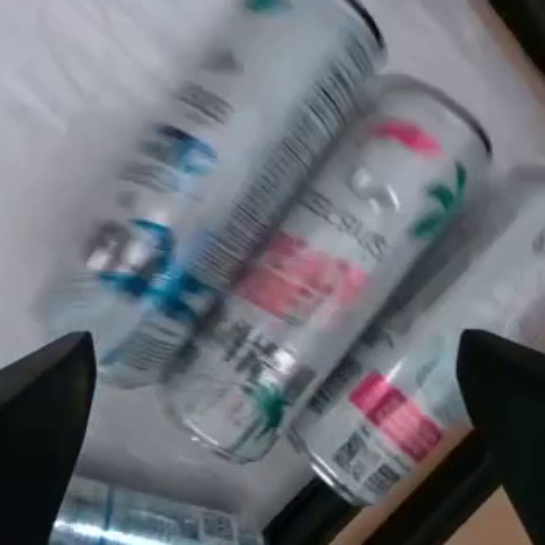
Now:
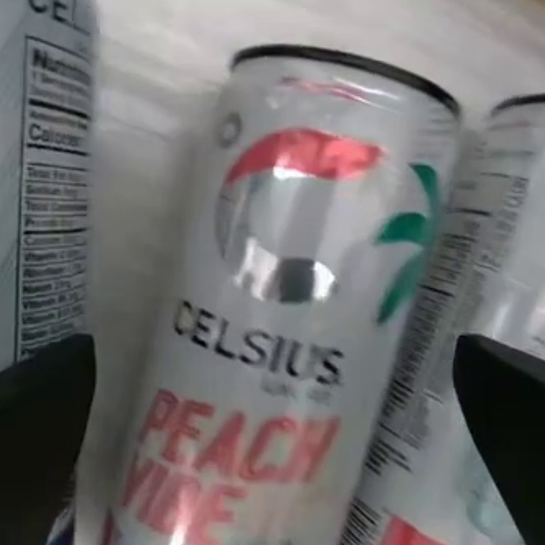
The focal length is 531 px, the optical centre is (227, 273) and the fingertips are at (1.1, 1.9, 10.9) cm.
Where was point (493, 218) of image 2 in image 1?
[490, 230]
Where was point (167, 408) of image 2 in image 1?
[281, 238]
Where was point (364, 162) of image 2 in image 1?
[435, 151]
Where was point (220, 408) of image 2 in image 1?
[312, 246]
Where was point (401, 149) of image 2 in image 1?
[455, 155]
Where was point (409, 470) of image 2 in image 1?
[391, 347]
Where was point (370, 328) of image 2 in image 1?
[406, 235]
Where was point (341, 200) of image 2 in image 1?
[416, 166]
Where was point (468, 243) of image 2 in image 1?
[472, 236]
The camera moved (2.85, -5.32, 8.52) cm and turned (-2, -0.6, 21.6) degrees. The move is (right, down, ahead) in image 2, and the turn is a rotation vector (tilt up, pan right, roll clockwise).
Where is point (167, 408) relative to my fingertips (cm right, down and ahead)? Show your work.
Same point in image 1: (281, 238)
Lens distortion: small
With the camera's turn undone = (281, 238) rotated by (2, 0.6, -21.6) degrees = (266, 201)
Parallax in y = 201 - 408 = -207 px
Pixels from centre = 201 - 273 = -72 px
Depth = (focal length × move down - pixels from centre × move ahead) / parallax = (531 × (-5.32) - (-72) × 8.52) / (-207) = (-2824.92 - (-613.44)) / (-207) = -2211.48 / (-207) = 10.7 cm
Right of the camera = (x - centre x) × depth / focal length = (167 - 227) × 10.7 / 531 = -1.2 cm
Down from the camera = (y - centre y) × depth / focal length = (408 - 273) × 10.7 / 531 = 2.7 cm
From the fingertips = (right, down, depth) - fingertips = (-1.2, 2.7, 10.7) - (1.1, 1.9, 10.9) = (-2.3, 0.8, -0.2) cm
Between the fingers? maybe
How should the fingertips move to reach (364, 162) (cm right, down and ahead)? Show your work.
Same point in image 1: (435, 151)
Lens distortion: small
With the camera's turn undone = (435, 151) rotated by (2, 0.6, -21.6) degrees = (380, 61)
Parallax in y = 61 - 162 = -101 px
Pixels from centre = 61 - 273 = -212 px
Depth = (focal length × move down - pixels from centre × move ahead) / parallax = (531 × (-5.32) - (-212) × 8.52) / (-101) = (-2824.92 - (-1806.24)) / (-101) = -1018.68 / (-101) = 10.1 cm
Right of the camera = (x - centre x) × depth / focal length = (364 - 227) × 10.1 / 531 = 2.6 cm
Down from the camera = (y - centre y) × depth / focal length = (162 - 273) × 10.1 / 531 = -2.1 cm
From the fingertips = (right, down, depth) - fingertips = (2.6, -2.1, 10.1) - (1.1, 1.9, 10.9) = (1.5, -4.0, -0.8) cm
Between the fingers? no
